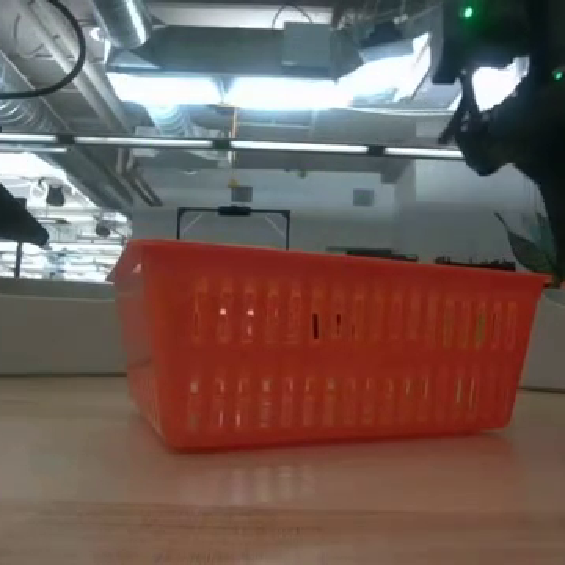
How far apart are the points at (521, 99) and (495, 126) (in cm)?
2.2
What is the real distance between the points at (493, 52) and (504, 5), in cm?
3.3
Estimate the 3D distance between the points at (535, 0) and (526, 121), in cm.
14.0
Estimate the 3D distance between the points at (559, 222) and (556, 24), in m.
0.152
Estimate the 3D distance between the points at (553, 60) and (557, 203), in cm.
11.0
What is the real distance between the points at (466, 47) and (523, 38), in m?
0.045
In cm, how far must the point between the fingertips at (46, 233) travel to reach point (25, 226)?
1.6
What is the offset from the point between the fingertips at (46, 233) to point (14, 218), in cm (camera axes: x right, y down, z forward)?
-1.7, -0.9, -1.5
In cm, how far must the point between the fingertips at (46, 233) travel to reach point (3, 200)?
3.8
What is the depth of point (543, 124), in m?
0.323
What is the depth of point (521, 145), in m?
0.424
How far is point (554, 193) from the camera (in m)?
0.374
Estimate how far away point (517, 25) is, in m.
0.385
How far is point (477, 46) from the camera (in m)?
0.394
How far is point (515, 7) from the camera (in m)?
0.384
